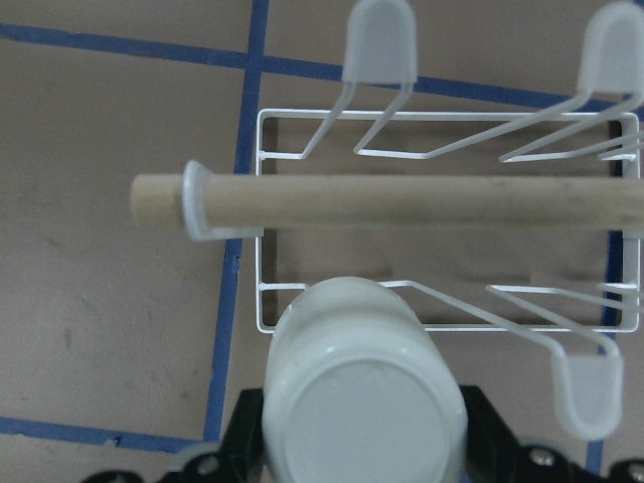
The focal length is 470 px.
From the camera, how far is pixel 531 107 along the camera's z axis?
288 mm

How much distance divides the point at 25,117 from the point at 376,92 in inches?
8.41

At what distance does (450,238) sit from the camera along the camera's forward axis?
0.287 m

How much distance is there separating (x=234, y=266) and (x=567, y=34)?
0.818ft

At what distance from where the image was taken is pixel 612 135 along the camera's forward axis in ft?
0.943

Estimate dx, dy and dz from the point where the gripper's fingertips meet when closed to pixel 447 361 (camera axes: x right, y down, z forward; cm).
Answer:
(6.4, 1.6, 12.8)

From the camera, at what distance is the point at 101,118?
0.283 metres

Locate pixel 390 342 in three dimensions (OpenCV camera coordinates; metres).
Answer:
(0.020, 0.030, 0.138)

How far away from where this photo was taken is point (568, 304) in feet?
0.945

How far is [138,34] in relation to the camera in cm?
28.3

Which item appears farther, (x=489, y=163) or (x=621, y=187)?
(x=489, y=163)

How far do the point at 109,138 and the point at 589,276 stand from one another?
306mm

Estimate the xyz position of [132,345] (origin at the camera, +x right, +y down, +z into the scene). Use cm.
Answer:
(-11.7, 6.3, 28.4)

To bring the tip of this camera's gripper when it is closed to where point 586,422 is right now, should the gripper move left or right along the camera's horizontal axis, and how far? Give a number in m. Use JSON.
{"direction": "right", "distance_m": 0.062}

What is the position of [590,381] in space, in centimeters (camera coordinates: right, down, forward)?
(7.6, 4.0, 13.3)

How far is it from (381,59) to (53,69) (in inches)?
9.53

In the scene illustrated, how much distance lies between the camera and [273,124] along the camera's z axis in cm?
28.4

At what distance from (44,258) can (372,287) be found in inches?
8.28

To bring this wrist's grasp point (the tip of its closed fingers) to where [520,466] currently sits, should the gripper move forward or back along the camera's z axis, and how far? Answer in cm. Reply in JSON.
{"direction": "back", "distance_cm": 5.1}

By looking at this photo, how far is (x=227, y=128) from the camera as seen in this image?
0.933 feet

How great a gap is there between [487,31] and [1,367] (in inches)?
14.22

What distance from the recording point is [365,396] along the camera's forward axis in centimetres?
13.5

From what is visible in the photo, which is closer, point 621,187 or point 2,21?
point 621,187

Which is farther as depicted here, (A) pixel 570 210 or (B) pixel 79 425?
(B) pixel 79 425

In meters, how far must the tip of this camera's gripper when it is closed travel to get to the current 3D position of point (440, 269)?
0.146
